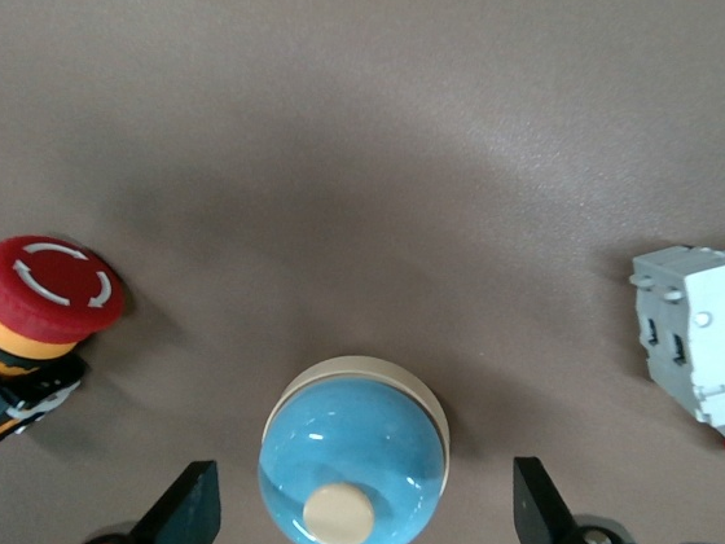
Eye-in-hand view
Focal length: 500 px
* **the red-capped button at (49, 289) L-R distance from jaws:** 9 centimetres to the left.
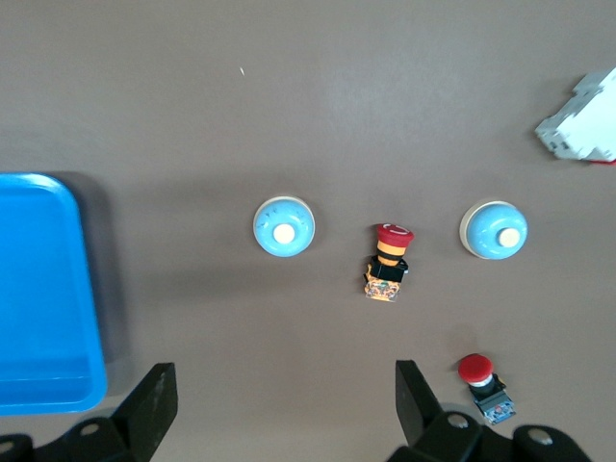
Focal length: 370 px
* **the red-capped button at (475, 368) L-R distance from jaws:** 20 centimetres to the right.
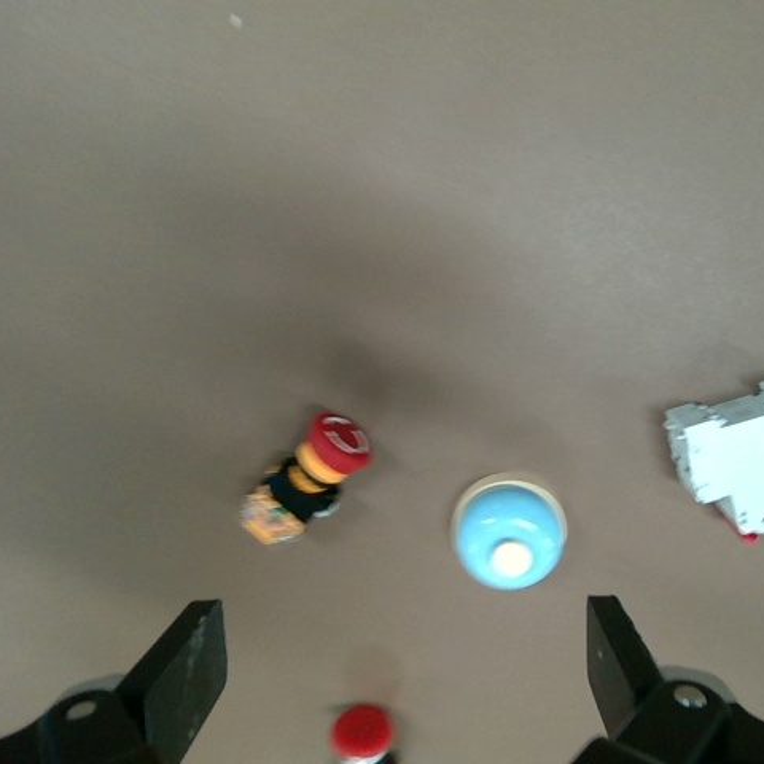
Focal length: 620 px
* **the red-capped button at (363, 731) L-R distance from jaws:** 4 centimetres to the left.
